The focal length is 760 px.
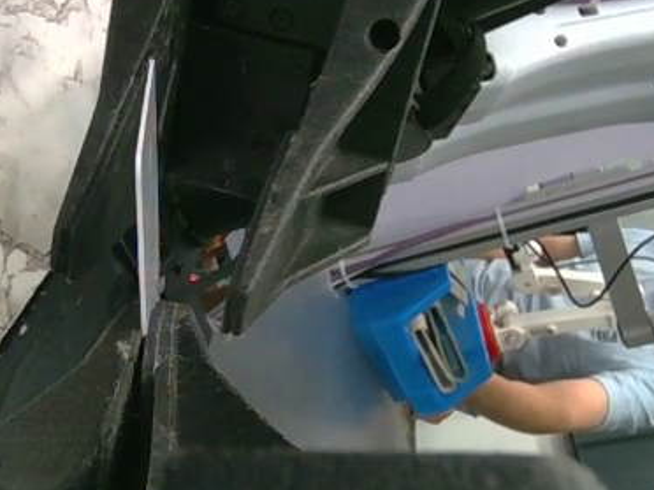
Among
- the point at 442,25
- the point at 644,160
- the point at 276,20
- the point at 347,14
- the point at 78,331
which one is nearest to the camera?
the point at 347,14

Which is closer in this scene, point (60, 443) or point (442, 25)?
point (60, 443)

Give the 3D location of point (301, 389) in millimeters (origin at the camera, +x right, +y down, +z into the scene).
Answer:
(-24, 119, 643)

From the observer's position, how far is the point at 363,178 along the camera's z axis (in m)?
0.23

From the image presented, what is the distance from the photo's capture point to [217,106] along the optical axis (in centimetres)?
22.7

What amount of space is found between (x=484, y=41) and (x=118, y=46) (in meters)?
0.20

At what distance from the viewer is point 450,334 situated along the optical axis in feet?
2.90

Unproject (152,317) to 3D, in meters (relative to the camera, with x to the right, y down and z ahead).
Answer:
(-0.030, 0.012, 0.128)

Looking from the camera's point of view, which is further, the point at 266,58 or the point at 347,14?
the point at 266,58

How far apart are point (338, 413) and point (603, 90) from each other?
402 mm

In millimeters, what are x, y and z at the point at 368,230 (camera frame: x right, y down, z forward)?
(11, -4, 231)

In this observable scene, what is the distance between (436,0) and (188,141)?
8.2 centimetres

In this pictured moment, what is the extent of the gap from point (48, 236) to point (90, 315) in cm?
4.8

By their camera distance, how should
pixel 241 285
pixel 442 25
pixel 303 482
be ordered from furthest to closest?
pixel 442 25, pixel 241 285, pixel 303 482

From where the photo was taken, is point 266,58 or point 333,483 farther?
point 266,58

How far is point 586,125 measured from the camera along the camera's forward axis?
46.6cm

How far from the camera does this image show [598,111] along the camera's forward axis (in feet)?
1.48

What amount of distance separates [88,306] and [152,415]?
30.9 centimetres

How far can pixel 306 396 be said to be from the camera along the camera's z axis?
0.65 m

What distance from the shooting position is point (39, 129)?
14.79 inches

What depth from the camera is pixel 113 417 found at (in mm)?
85

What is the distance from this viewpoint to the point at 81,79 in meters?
0.43

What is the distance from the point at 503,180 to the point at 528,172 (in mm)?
25
